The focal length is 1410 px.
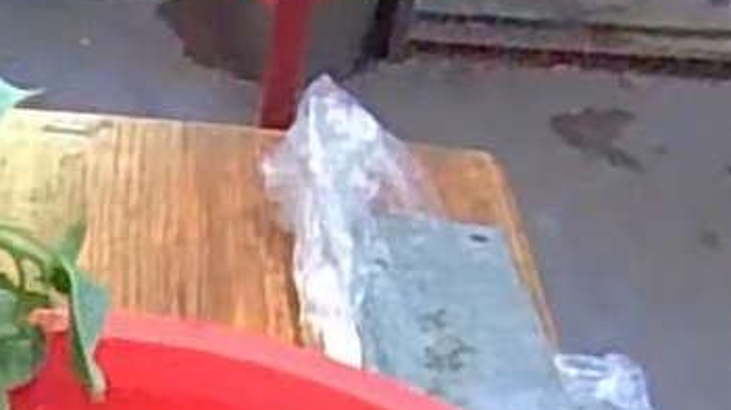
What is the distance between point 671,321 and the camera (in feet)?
5.576

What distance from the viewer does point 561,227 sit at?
185.0 cm

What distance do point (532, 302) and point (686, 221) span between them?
1107mm

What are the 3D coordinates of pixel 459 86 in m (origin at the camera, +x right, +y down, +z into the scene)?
(0.133, -0.169, 2.023)

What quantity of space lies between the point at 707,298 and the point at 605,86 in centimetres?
40.6

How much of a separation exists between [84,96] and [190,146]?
1.147 meters

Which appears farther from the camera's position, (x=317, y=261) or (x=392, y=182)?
(x=392, y=182)

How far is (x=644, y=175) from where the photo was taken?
1.891m

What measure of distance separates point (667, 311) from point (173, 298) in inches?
43.28

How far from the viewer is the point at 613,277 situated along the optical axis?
1771mm

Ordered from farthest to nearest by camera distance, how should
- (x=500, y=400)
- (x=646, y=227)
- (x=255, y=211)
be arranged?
(x=646, y=227), (x=255, y=211), (x=500, y=400)

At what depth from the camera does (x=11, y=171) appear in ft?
2.528

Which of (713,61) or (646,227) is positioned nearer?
(646,227)

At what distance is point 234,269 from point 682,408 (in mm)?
912

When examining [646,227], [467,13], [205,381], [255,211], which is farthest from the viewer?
[467,13]

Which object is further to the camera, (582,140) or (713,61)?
(713,61)

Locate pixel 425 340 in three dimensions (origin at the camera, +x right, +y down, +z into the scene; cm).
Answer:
(2.9, 6.5, 69.5)

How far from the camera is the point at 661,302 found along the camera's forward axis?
172.2 cm

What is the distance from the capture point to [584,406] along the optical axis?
67.4 centimetres

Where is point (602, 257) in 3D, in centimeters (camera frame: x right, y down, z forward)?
(29.4, 6.4, 179.9)

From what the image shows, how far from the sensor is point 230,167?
81.1 cm

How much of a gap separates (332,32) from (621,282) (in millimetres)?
506

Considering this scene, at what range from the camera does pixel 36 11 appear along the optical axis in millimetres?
2034
